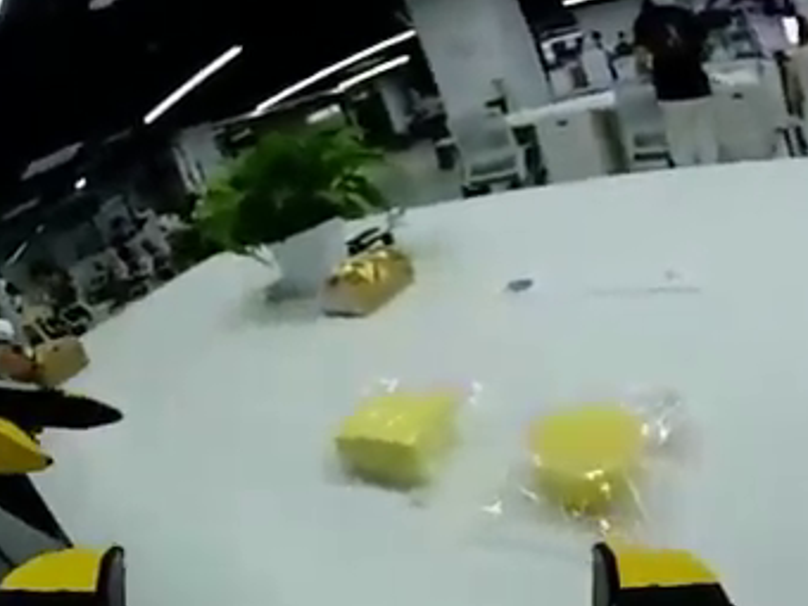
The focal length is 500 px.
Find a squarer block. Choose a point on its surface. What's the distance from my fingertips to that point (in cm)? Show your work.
Where the fingertips would meet: at (399, 537), depth ≈ 12.8 cm
Squarer block: at (400, 436), depth ≈ 39.4 cm
Ahead = object depth − fingertip depth = 39.4 − 12.8 = 26.6 cm
Right of the fingertips ≈ 2.3 cm
Down from the fingertips ≈ 2.7 cm
Straight-line distance = √(ahead² + right² + down²) = √(26.6² + 2.3² + 2.7²) = 26.8 cm
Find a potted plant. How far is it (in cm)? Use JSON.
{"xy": [295, 198], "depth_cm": 88.7}
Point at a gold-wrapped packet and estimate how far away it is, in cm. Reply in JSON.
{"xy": [369, 276], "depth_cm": 79.5}
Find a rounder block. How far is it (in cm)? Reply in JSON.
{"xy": [588, 455], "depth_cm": 29.8}
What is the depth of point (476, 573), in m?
0.292
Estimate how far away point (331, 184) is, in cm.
91.6
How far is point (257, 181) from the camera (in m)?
0.885
